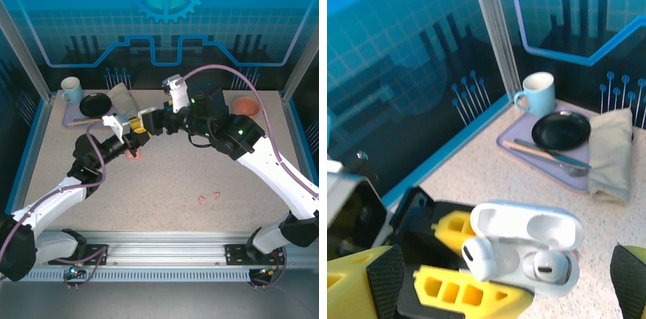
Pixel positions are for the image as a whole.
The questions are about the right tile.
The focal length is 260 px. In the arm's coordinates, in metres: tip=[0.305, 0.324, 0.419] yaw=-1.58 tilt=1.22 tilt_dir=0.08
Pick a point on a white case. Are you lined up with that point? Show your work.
White case: pixel (523, 247)
Spot straight below the gripper: (534, 303)
Error right in the image ≈ -0.001 m
Error up in the image ≈ 0.023 m
Image right, in the arm's axes = (cos(yaw), sin(yaw)) = (cos(-1.58), sin(-1.58)) = (-0.009, -1.000)
Image up, in the arm's axes = (-sin(yaw), cos(yaw)) = (1.000, -0.009)
Move = error right × image right + error up × image up = -0.001 × (-0.009, -1.000) + 0.023 × (1.000, -0.009) = (0.023, 0.001) m
Goal = tip + move = (0.305, 0.324) + (0.023, 0.001) = (0.328, 0.325) m
Length of the move = √(0.023² + 0.001²) = 0.023 m
Lined up (within 0.02 m)? 0.023 ≥ 0.02, so no
